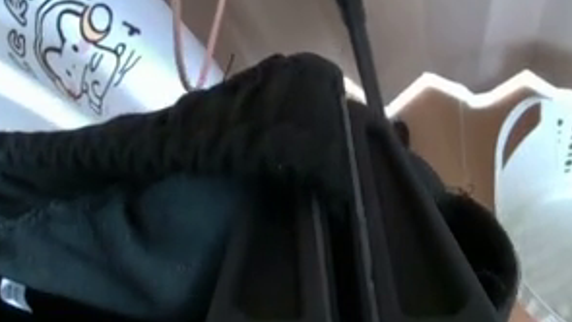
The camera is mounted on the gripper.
How far off is the spot at pixel [148, 10] from whoever took this picture (cm)? -> Maybe 85.7cm.
How far off is the spot at pixel [477, 109] from whoever took this picture (cm)? -> Maybe 140.1cm.
How far off is the spot at pixel [24, 70] from whoever took this picture (cm)? -> Maybe 65.6cm.
How far off is the spot at pixel [435, 4] from whoever took this picture (cm)? -> Maybe 115.6cm.
How far off is the spot at pixel [507, 107] from whoever took this picture (cm)? -> Maybe 139.0cm.
